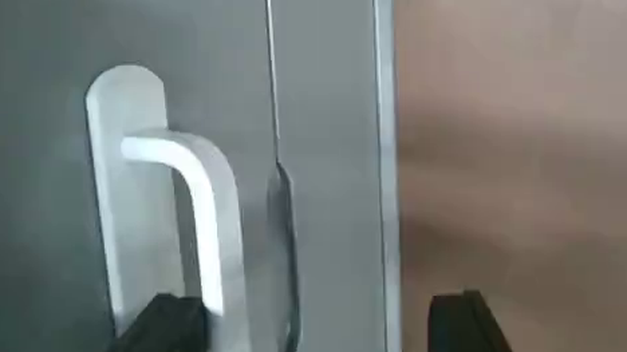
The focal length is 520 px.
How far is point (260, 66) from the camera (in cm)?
22.7
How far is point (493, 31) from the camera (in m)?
0.355
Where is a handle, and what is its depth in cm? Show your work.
Location: (126, 101)
Endpoints: (108, 271), (241, 254)
Size in pixels = sqrt((241 - 108)**2 + (271 - 254)**2) = 134 px
Actual size ~ 3.8 cm
Depth = focal length * actual size / size in pixels = 520 * 3.8 / 134 = 14.7 cm
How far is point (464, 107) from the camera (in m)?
0.371
